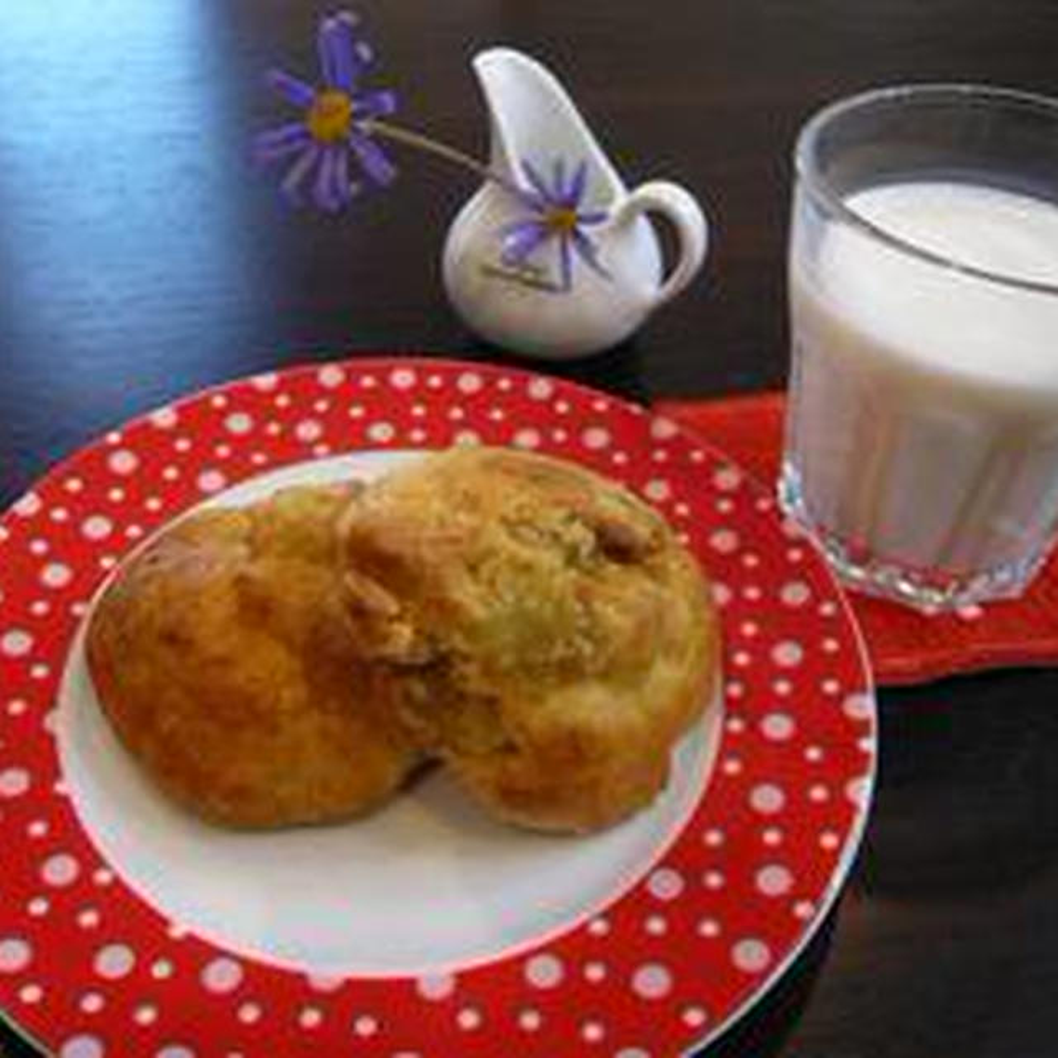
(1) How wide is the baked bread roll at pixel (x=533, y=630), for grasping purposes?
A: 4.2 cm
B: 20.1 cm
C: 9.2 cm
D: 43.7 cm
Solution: C: 9.2 cm
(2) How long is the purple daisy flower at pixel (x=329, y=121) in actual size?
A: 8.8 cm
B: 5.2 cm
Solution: B: 5.2 cm
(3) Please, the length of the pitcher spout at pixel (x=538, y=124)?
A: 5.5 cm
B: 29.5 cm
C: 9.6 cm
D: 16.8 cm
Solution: A: 5.5 cm
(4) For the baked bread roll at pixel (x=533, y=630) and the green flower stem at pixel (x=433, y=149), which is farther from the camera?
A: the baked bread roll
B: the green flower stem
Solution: B: the green flower stem
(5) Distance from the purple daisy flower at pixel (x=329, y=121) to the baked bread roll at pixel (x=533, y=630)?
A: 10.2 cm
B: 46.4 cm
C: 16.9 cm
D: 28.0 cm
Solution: C: 16.9 cm
